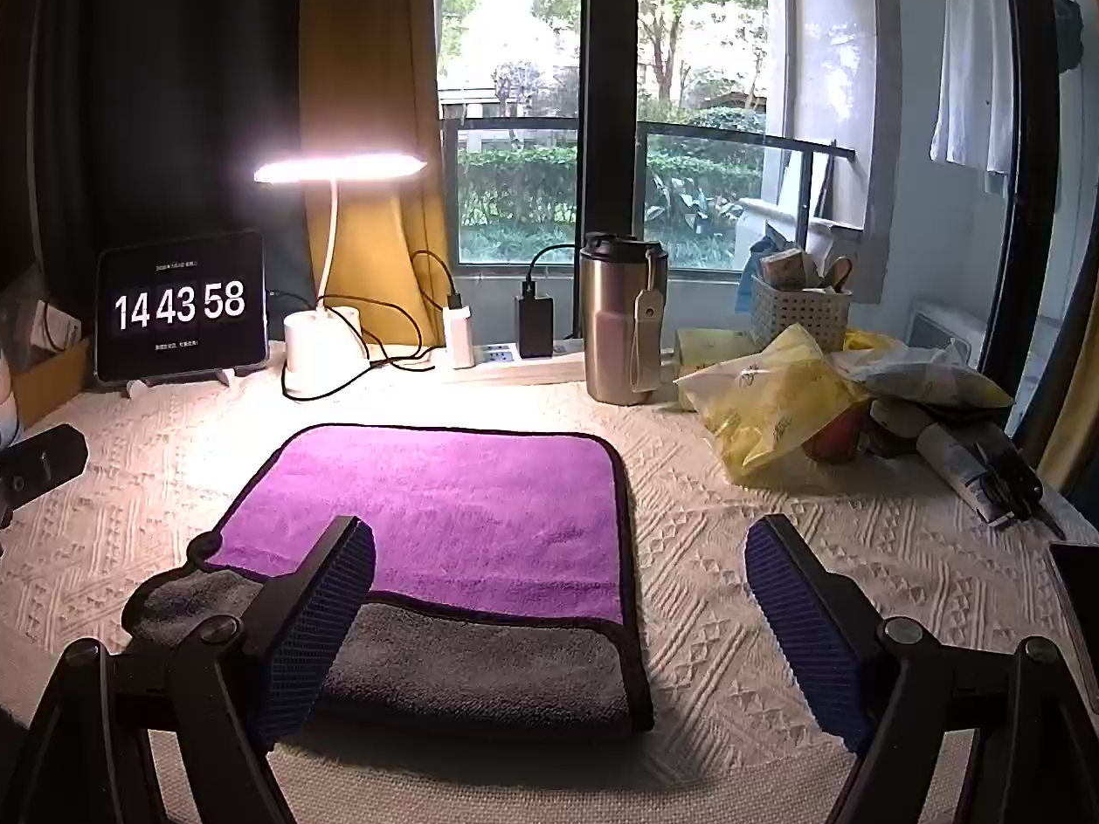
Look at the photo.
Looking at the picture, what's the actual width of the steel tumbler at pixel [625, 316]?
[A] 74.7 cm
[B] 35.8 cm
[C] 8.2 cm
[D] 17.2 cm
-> C
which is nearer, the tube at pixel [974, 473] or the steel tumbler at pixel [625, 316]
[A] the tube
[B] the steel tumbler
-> A
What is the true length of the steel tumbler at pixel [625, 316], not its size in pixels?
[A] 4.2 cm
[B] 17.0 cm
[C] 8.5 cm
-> B
